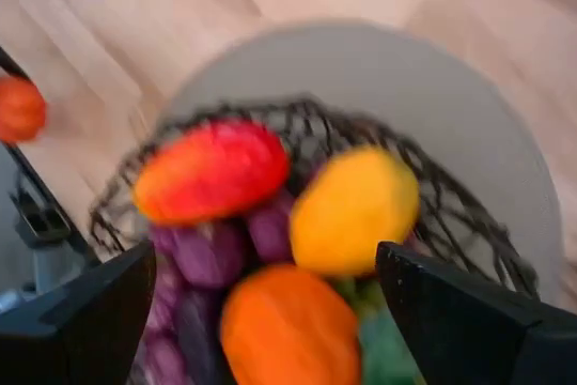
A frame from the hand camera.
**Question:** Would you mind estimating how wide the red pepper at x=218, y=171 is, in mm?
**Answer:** 57 millimeters

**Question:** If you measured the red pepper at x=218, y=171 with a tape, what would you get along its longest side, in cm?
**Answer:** 10.2 centimeters

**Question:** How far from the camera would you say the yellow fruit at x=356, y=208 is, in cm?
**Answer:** 17.1 centimeters

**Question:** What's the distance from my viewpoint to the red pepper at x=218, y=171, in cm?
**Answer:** 20.4 centimeters

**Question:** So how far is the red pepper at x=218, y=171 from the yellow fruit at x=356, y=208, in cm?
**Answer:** 8.0 centimeters

